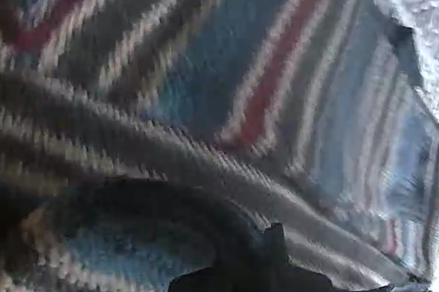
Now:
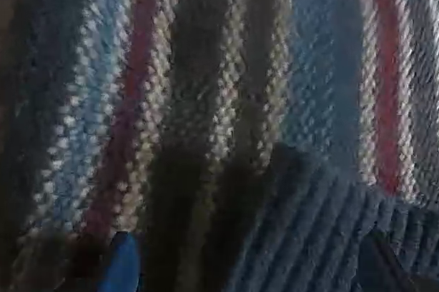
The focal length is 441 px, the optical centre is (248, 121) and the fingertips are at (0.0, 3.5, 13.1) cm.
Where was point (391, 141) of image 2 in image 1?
[281, 58]
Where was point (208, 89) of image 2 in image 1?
out of view
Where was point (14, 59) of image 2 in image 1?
out of view
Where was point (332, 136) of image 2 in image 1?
[248, 27]
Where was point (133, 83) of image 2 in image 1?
out of view
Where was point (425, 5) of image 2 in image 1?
[343, 0]
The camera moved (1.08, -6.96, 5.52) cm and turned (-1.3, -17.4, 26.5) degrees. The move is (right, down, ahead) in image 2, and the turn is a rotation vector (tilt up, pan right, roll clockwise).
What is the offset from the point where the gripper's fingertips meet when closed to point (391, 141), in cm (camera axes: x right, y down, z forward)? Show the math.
Match in image 1: (281, 58)
Lens distortion: small
Without the rotation = (281, 58) rotated by (1.3, 17.4, -26.5) degrees = (381, 3)
Shift in y = 3 - 141 = -138 px
Pixels from centre = 3 - 121 = -118 px
Depth = (focal length * move down - pixels from centre * move ahead) / shift = (441 * (-6.96) - (-118) * 5.52) / (-138) = (-3069.36 - (-651.36)) / (-138) = -2418 / (-138) = 17.5 cm
Right of the camera: about 5.9 cm
Down from the camera: about 0.8 cm
From the fingertips = (right, down, depth) - fingertips = (5.9, 0.8, 17.5) - (0.0, 3.5, 13.1) = (5.9, -2.7, 4.4) cm
If I closed now, would that point be between the fingertips? no
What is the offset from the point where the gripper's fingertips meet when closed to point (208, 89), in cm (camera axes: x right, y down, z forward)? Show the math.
Match in image 1: out of view, so can't triangulate
Depth: about 15.1 cm
Right of the camera = (x - centre x) * depth / focal length = (208 - 248) * 15.1 / 441 = -1.4 cm
Down from the camera = (y - centre y) * depth / focal length = (89 - 121) * 15.1 / 441 = -1.1 cm
From the fingertips = (right, down, depth) - fingertips = (-1.4, -1.1, 15.1) - (0.0, 3.5, 13.1) = (-1.4, -4.6, 2.0) cm
If I closed now, would that point be between the fingertips? no
